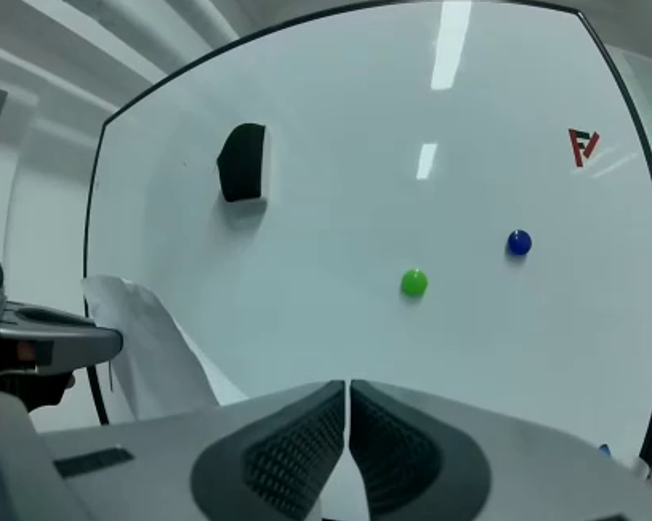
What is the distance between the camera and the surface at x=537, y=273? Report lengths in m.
0.226
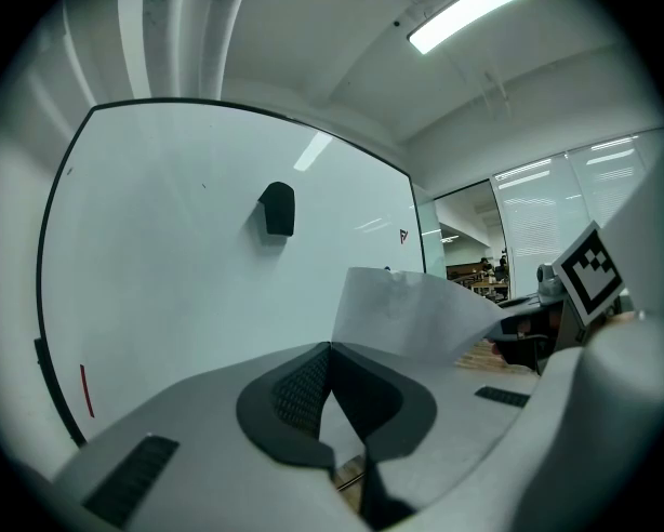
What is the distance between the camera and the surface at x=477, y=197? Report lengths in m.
1.961
